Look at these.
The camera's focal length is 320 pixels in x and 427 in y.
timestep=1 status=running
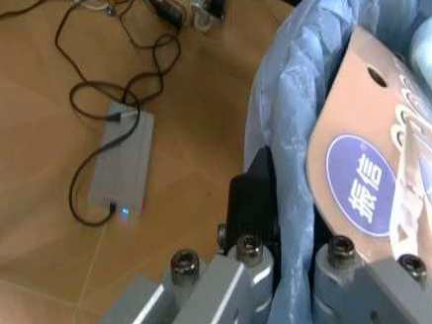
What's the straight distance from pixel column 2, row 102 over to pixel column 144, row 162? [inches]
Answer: Straight line: 15.2 in.
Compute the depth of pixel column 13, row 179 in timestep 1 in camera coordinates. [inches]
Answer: The depth is 33.1 in.
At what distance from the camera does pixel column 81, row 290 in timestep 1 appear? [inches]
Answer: Looks like 30.9 in.
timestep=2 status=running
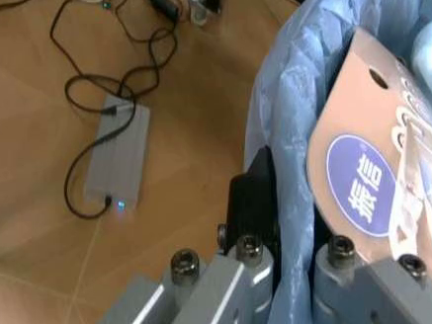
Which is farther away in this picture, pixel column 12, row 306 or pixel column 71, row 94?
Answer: Pixel column 71, row 94 is the farther one.
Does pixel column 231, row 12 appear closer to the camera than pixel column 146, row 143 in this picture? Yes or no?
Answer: no
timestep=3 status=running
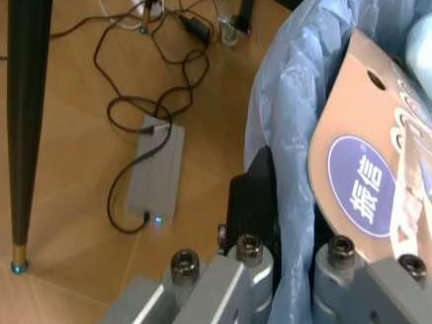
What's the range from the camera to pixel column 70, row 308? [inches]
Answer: Around 30.7 in.
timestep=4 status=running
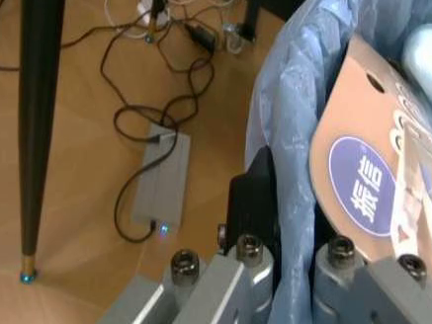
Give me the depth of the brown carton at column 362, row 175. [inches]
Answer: Somewhere near 5.5 in.
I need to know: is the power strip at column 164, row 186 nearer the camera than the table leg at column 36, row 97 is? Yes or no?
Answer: no
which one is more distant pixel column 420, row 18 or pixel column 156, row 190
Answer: pixel column 156, row 190
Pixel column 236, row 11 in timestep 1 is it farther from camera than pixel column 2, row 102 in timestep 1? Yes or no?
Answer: yes
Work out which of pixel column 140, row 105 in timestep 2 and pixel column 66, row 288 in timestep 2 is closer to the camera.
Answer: Pixel column 66, row 288 in timestep 2 is the nearer one.
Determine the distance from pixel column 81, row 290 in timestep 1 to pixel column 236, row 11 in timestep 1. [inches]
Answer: My estimate is 44.9 in.
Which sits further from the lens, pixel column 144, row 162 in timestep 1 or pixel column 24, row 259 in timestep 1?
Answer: I'd go with pixel column 144, row 162 in timestep 1.
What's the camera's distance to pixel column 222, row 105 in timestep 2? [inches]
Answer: Pixel column 222, row 105 in timestep 2 sits about 48.0 in away.
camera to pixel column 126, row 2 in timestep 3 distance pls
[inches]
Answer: 51.0 in or so.
